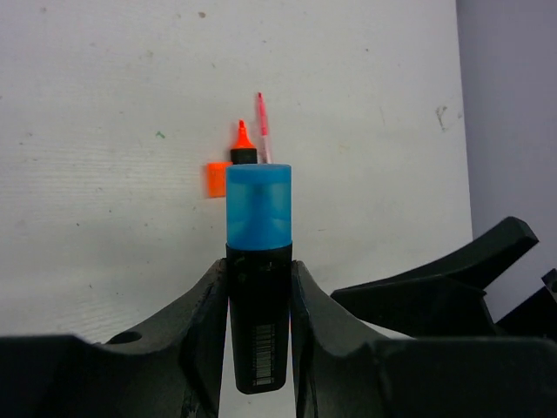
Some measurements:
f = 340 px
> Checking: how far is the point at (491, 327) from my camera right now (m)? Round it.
Roughly 0.19 metres from the viewpoint.
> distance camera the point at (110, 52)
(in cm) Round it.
The camera is 26 centimetres from the point at (110, 52).
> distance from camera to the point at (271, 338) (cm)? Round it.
That's 15 centimetres.
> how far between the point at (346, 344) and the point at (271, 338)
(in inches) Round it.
~3 inches
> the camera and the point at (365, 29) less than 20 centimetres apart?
no
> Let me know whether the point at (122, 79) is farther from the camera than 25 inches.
no
